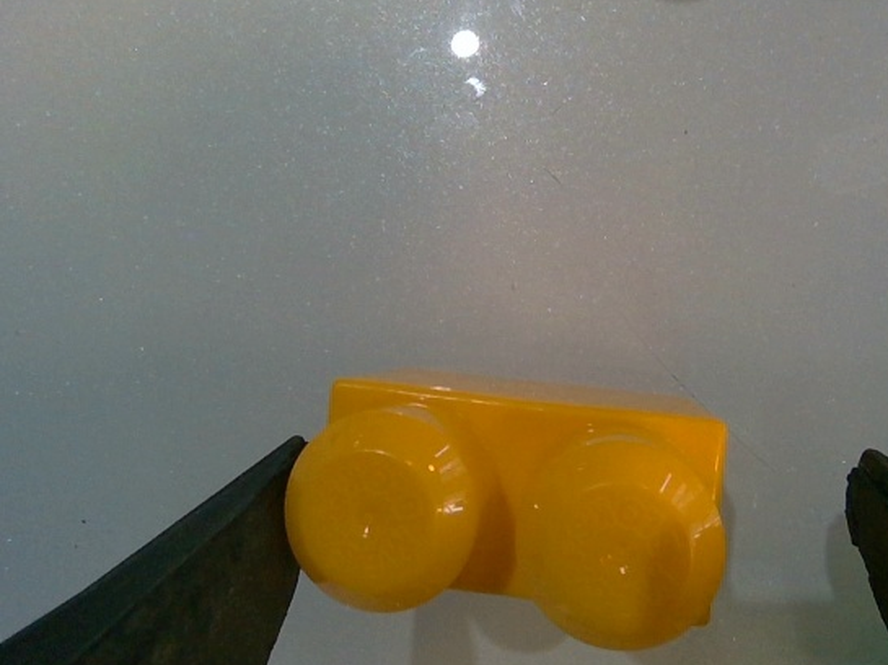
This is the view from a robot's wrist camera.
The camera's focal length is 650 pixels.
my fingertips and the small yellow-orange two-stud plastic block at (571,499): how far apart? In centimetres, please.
Around 2.4 centimetres.

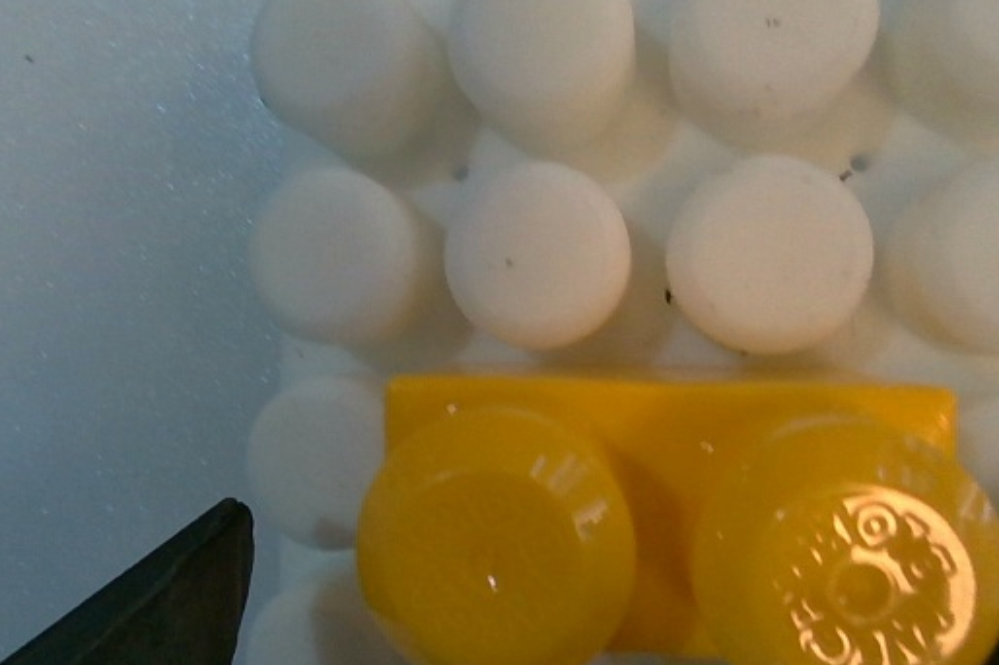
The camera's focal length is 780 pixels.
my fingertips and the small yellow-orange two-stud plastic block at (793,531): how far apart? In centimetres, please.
Around 4.1 centimetres.

